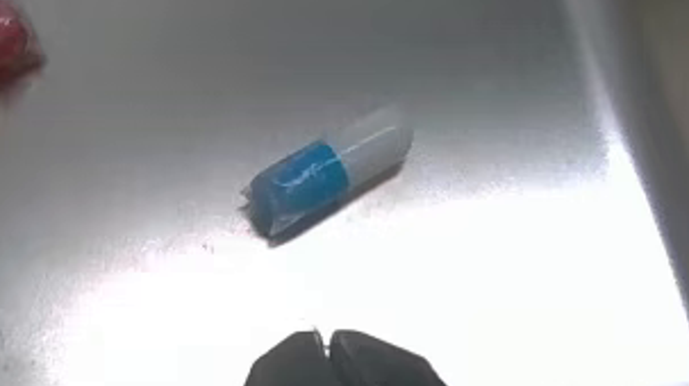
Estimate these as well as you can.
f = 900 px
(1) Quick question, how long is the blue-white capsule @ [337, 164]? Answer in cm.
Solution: 2.4
